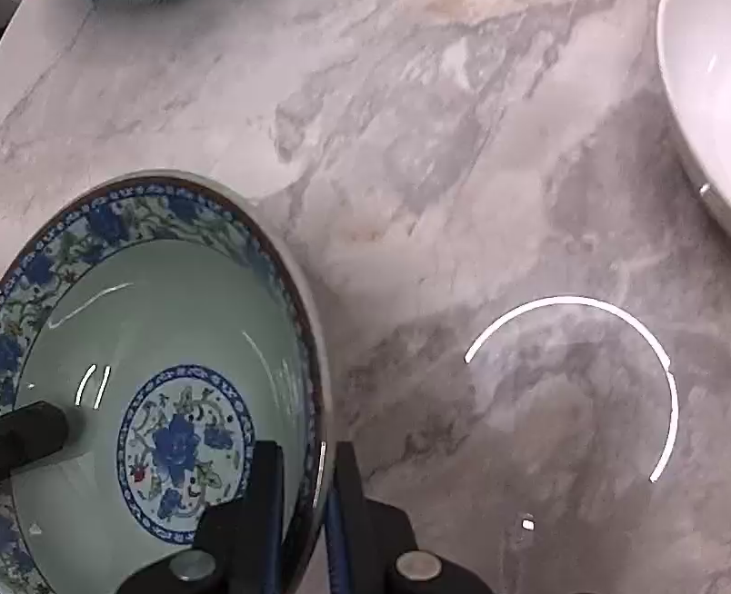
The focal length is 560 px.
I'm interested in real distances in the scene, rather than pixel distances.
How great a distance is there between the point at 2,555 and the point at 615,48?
0.280 m

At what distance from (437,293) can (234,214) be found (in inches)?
3.11

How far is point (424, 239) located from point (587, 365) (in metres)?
0.071

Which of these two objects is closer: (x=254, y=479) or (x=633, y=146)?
(x=254, y=479)

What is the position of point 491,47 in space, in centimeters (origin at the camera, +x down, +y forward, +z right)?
(-9.5, 19.5, 5.0)

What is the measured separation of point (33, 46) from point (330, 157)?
269 mm

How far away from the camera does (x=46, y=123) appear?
288mm

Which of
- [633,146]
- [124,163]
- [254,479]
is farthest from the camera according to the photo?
[124,163]

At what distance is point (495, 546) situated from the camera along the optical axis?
168 millimetres

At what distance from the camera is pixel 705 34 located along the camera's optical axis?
0.477ft

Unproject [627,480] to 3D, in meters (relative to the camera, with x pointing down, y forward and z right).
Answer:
(0.057, 0.157, 0.085)

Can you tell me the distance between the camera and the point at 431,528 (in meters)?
0.177

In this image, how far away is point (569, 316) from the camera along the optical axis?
173 millimetres

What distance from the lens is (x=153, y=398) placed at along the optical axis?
17.1 centimetres

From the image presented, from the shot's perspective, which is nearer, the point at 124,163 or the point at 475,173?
the point at 475,173

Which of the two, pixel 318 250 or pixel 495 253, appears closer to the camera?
pixel 495 253

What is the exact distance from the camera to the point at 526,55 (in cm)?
18.9

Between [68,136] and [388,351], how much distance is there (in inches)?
8.82

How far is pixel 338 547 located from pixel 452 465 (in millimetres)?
96

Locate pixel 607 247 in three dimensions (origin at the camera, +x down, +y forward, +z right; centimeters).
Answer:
(-1.7, 17.1, 8.0)

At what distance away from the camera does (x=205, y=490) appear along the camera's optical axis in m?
0.158

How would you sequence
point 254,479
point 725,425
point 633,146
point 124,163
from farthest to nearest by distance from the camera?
point 124,163, point 633,146, point 725,425, point 254,479

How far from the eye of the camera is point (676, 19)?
127 mm
